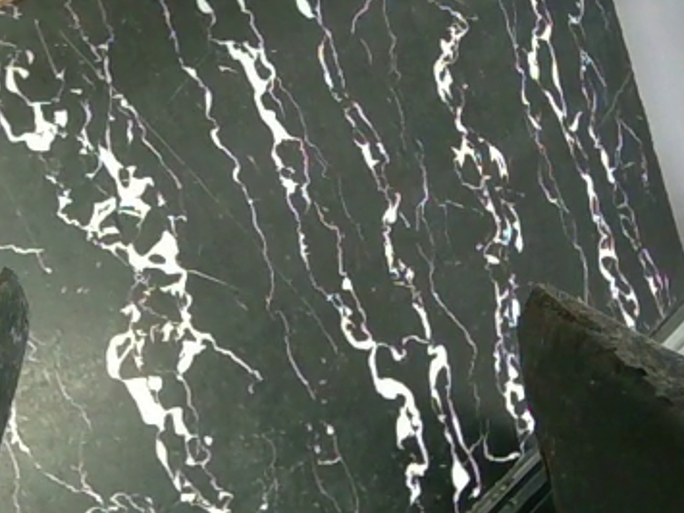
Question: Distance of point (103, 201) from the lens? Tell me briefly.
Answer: 384 millimeters, roughly.

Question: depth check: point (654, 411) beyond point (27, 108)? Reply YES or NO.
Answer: NO.

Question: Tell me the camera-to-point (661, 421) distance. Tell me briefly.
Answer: It's 94 millimeters away.

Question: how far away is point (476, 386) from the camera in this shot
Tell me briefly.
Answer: I'd estimate 567 millimeters.

